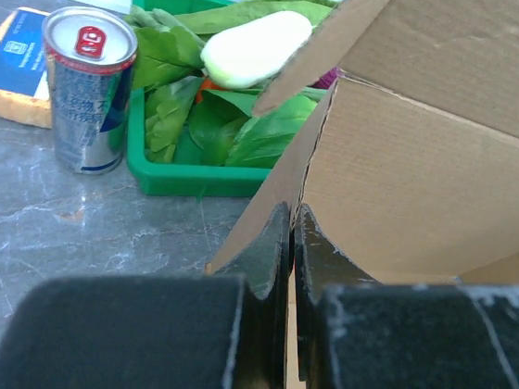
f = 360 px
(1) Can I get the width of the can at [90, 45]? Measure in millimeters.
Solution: 51 millimeters wide.
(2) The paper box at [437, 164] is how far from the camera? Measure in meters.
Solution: 0.192 meters, roughly.
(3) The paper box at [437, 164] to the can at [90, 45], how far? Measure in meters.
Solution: ~0.218 meters
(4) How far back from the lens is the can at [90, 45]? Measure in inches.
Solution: About 8.8 inches.
